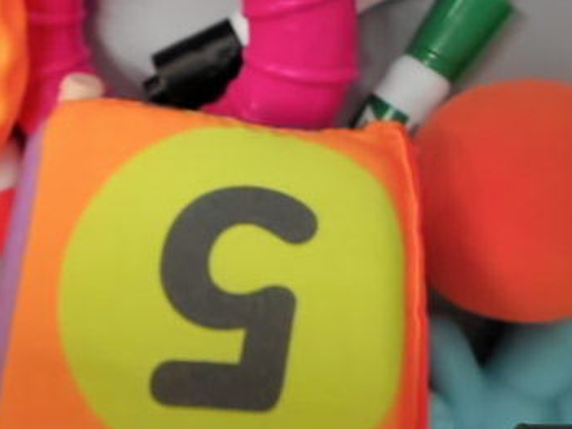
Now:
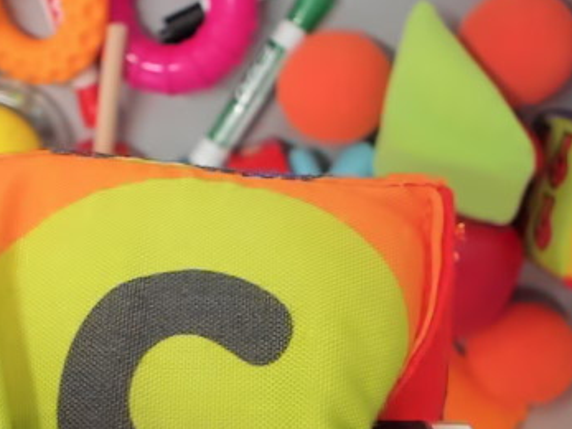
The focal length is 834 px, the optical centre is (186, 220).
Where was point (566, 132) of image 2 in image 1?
out of view
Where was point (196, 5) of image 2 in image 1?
[223, 30]
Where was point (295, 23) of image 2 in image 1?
[427, 63]
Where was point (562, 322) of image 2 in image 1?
out of view
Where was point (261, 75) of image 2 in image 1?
hidden
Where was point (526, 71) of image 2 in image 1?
out of view
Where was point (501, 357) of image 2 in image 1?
out of view
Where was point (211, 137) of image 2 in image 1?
hidden
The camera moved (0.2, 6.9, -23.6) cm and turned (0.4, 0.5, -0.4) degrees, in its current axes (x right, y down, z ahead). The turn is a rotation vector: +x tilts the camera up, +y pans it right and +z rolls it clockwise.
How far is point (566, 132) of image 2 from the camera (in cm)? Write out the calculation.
Match in image 1: out of view, so can't triangulate
Depth by eye ~ 43.5 cm
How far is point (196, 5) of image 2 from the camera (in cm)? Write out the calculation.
Match in image 1: (223, 30)
Lens distortion: small
Without the rotation = (223, 30) rotated by (-0.4, -0.5, 0.4) degrees = (217, 36)
Shift in y = 36 - 5 = 31 px
Pixels from centre = 36 - 220 = -184 px
Depth = (focal length * move down - pixels from centre * move ahead) / shift = (834 * 6.9 - (-184) * (-23.6)) / 31 = (5754.6 - 4342.4) / 31 = 1412.2 / 31 = 45.6 cm
